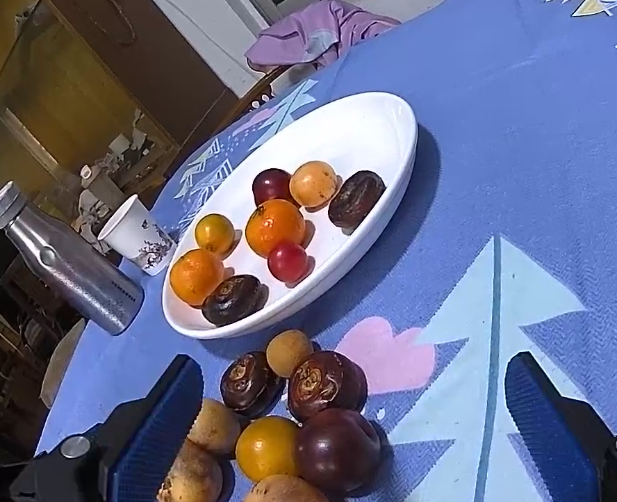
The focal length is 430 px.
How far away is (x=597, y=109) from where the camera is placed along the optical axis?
22.1 centimetres

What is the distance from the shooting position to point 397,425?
7.30 inches

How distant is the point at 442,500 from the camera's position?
0.484ft

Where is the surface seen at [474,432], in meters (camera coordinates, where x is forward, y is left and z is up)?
(0.158, -0.068, -0.077)

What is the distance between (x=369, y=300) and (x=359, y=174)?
0.285 feet

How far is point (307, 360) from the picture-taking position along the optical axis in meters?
0.222

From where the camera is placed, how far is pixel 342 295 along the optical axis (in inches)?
10.56

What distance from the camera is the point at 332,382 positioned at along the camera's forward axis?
8.02 inches

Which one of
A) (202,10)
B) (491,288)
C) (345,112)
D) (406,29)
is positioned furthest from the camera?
(202,10)

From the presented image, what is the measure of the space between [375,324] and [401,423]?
0.213 ft

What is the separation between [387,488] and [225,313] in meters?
0.164

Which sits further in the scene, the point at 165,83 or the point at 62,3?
the point at 165,83

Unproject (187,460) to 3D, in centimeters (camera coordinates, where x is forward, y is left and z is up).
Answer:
(21.0, 6.9, -11.5)

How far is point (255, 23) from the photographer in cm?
140.0

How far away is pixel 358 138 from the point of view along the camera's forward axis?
366mm

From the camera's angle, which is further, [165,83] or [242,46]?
[242,46]

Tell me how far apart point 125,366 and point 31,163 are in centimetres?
164.7
